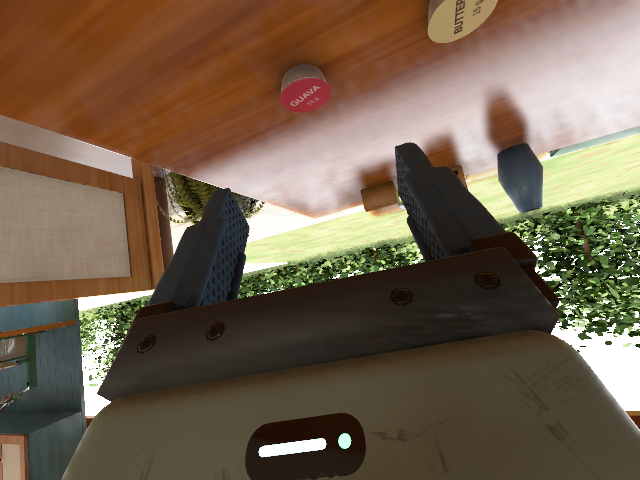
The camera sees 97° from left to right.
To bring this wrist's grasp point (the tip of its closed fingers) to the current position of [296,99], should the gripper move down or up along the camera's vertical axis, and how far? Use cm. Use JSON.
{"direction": "up", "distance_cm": 9.7}

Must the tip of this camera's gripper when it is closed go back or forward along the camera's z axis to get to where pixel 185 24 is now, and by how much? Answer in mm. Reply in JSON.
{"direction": "forward", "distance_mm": 31}

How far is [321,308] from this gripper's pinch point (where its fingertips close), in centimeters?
9.7

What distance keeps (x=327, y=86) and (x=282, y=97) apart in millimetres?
39

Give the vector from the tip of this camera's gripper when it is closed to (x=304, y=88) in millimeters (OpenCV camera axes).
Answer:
(-11, -100, 86)

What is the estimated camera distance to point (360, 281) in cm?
6.7

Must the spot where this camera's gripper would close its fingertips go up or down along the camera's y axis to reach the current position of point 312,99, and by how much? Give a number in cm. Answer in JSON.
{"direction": "up", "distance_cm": 9.9}

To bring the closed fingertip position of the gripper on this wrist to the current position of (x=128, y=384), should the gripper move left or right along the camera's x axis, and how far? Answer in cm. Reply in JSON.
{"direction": "left", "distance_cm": 3.9}

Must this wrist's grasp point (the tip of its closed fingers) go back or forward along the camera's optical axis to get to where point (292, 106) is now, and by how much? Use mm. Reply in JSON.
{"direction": "forward", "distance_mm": 107}

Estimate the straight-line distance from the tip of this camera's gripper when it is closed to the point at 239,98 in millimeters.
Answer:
166

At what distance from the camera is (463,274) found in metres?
0.062

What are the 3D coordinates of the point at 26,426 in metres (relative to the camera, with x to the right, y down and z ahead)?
(-2.082, 1.323, 2.017)

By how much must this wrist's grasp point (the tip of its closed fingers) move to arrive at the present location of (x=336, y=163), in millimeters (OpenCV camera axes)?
(28, -94, 298)

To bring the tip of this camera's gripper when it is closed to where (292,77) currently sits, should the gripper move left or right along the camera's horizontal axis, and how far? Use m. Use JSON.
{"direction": "left", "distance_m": 0.020}

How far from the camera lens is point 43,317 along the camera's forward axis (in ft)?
6.735

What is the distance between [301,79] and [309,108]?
0.131ft

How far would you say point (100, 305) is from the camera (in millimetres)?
14557

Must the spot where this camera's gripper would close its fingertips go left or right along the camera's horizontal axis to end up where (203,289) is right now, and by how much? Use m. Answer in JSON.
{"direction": "left", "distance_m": 0.038}

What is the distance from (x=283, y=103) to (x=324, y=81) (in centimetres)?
4.1

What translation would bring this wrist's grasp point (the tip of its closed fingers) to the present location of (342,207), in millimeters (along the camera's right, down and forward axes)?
(61, -58, 587)
